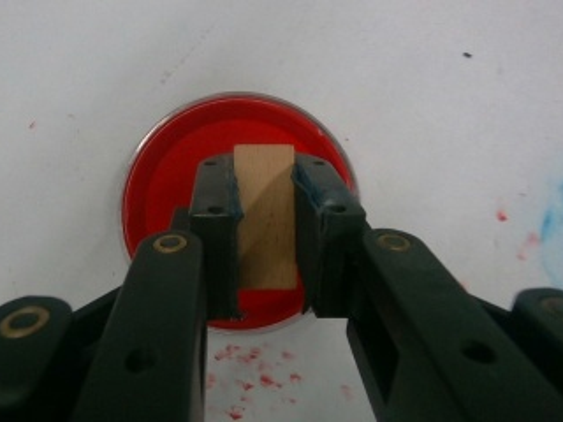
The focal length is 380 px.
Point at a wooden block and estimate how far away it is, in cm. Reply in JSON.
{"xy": [263, 162], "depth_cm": 10.1}
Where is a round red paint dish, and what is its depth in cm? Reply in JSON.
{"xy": [226, 120], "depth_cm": 13.0}
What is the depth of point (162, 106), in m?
0.143
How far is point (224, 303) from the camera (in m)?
0.085
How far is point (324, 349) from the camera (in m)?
0.137
